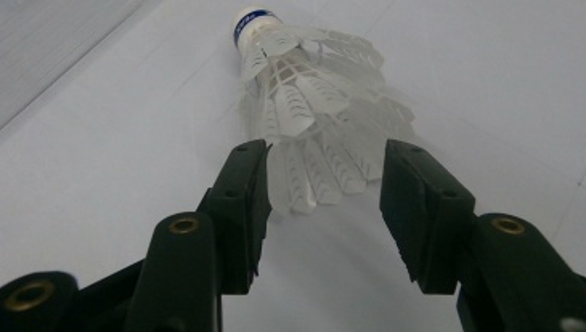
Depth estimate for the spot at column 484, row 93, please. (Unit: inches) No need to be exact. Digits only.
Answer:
7
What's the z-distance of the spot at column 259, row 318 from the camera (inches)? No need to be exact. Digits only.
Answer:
5
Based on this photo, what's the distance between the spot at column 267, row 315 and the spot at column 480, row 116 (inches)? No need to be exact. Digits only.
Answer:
5
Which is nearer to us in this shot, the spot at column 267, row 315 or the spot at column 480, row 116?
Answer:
spot at column 267, row 315
